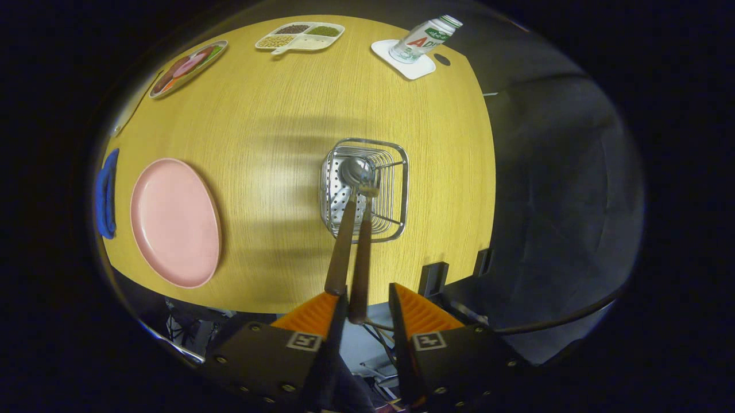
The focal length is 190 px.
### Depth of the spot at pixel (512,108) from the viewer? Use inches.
16.7 in

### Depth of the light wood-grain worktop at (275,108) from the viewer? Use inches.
8.3 in

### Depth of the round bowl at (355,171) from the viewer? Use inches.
9.5 in

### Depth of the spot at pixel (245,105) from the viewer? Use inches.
7.4 in

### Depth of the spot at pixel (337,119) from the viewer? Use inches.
9.8 in

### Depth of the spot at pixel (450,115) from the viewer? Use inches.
13.3 in

